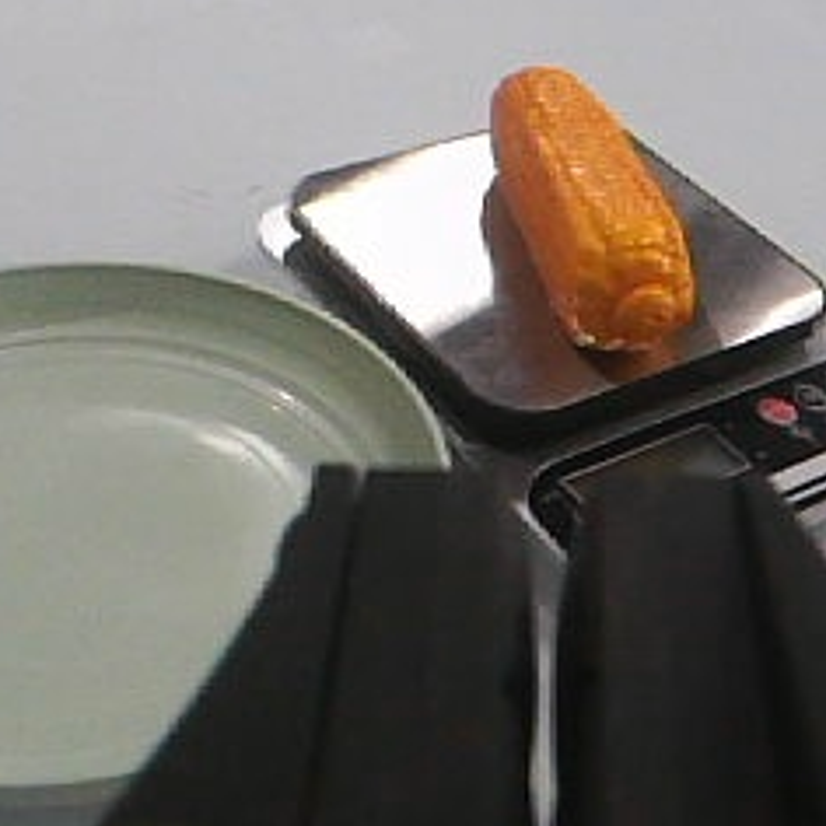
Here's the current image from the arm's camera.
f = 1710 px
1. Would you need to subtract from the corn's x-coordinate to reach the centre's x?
yes
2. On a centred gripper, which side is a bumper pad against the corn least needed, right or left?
left
